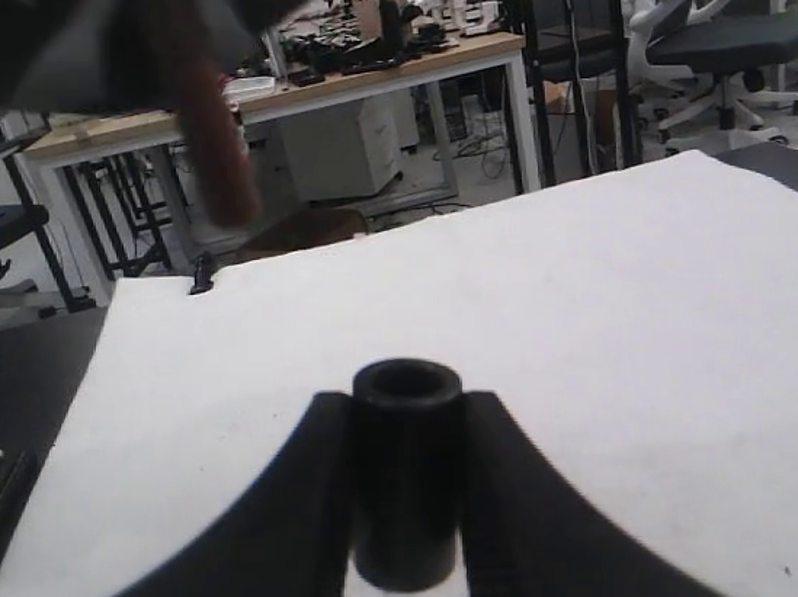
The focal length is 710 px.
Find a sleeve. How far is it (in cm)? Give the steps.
Position in the image: (409, 487)
Opposite edges: (407, 358), (407, 593)
Apparent size = 593 - 358 = 235 px
Physical size ≈ 3.6 cm
Distance from the camera = focal length × physical size / apparent size = 710 × 3.6 / 235 = 10.9 cm
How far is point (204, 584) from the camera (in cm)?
6.6
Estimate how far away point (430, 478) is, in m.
0.108
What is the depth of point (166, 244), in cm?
325.5
